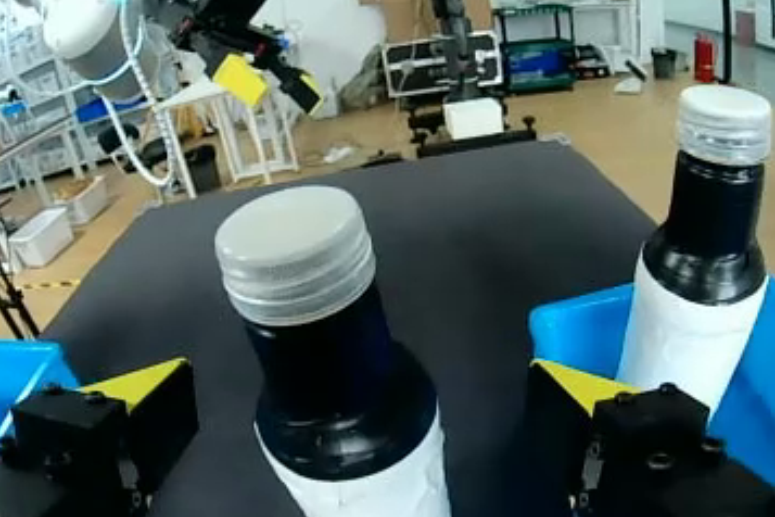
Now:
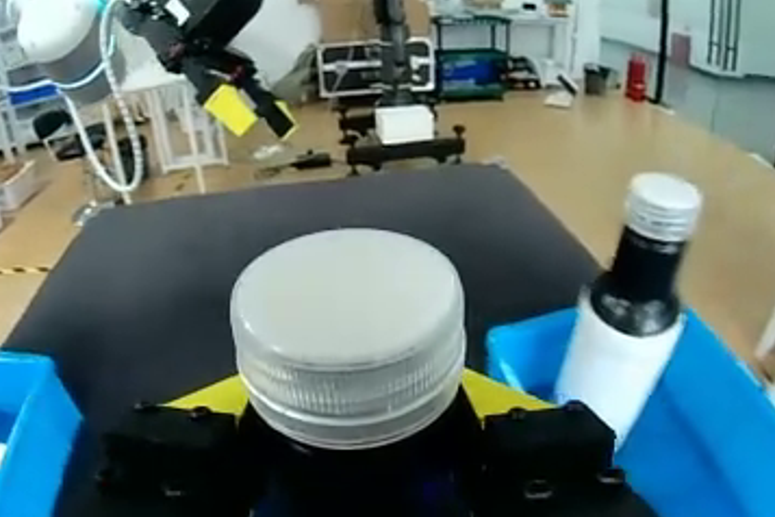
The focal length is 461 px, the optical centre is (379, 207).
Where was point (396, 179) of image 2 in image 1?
[449, 161]
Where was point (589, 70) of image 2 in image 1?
[656, 54]
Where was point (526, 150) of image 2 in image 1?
[596, 136]
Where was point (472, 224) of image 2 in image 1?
[530, 201]
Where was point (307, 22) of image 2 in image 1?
[370, 24]
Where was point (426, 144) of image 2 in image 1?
[496, 137]
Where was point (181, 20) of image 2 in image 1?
[193, 0]
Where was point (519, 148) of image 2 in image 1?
[590, 135]
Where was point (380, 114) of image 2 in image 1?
[449, 109]
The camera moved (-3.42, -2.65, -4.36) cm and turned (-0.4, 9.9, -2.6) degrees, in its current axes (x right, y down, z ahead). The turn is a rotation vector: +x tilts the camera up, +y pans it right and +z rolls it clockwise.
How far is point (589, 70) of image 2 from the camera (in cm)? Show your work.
Match in image 1: (656, 54)
Lens distortion: too large to triangulate
Depth ≈ 398.7 cm
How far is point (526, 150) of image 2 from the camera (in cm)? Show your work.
Match in image 1: (596, 136)
Lens distortion: too large to triangulate
Depth ≈ 280.6 cm
